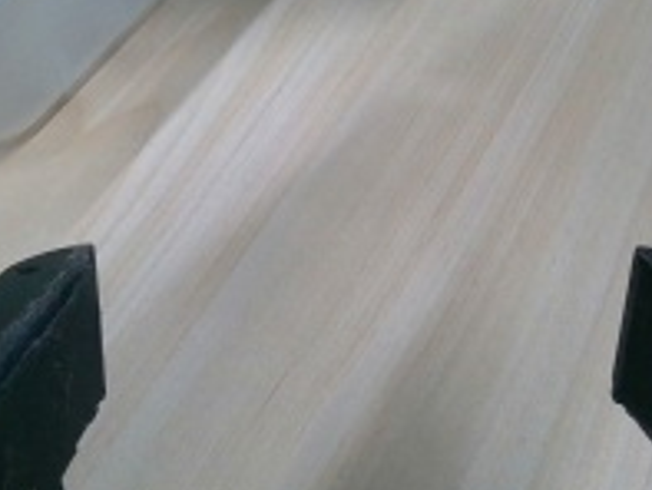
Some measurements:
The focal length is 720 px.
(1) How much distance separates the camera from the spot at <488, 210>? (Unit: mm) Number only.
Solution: 190
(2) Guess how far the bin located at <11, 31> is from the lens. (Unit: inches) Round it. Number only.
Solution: 6
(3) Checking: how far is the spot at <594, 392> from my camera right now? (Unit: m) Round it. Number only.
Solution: 0.16
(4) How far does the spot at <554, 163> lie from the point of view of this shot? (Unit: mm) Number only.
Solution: 198
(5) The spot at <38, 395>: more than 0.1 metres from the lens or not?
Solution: no
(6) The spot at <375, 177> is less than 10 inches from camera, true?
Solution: yes
